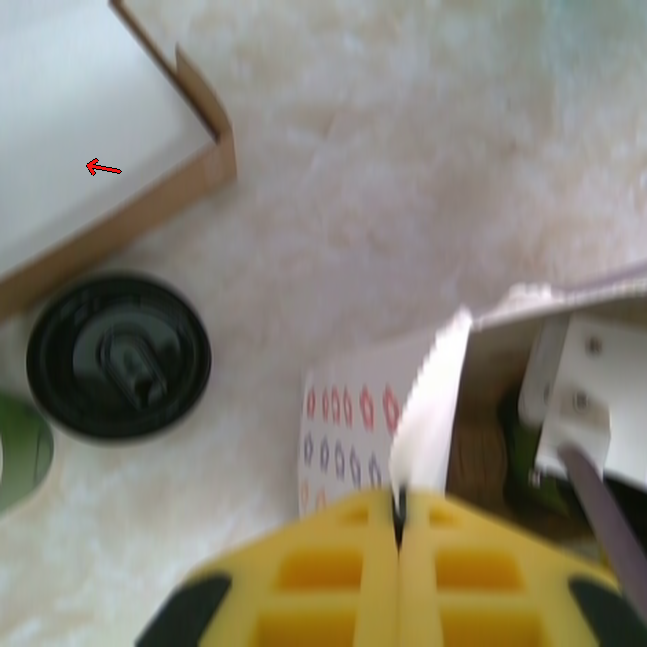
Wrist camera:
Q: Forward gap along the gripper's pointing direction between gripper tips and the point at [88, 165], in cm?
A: Only counting the approach direction, the point at [88, 165] is forward of the fingertip plane by 24.7 cm.
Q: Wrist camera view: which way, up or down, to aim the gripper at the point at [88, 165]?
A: To be aimed dead at the point at [88, 165], I should move in my camera view up.
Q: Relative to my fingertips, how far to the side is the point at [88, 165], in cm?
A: The left/right displacement of the point at [88, 165] relative to the tool tip is 18.0 cm to the left.
